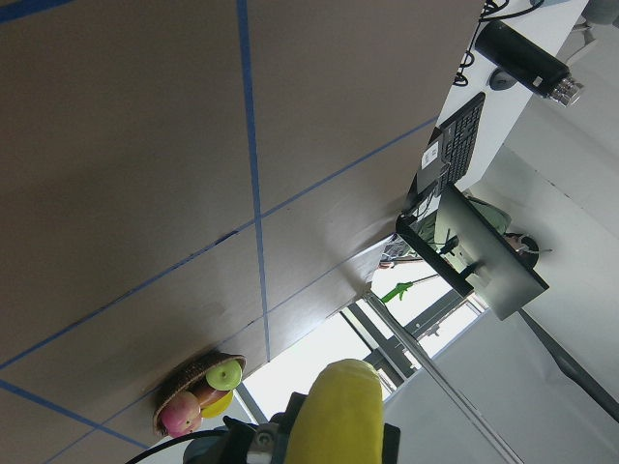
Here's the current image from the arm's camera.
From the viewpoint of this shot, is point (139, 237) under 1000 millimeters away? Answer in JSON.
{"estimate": true}
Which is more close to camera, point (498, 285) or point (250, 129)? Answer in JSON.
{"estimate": "point (250, 129)"}
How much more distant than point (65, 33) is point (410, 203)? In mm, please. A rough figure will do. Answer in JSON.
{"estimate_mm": 921}
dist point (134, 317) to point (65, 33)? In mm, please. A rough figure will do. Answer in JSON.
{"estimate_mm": 447}
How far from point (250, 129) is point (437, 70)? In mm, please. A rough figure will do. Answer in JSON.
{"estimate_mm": 343}
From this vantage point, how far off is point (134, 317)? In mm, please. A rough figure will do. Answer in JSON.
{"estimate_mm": 664}
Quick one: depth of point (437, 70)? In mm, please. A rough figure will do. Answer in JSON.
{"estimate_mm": 693}
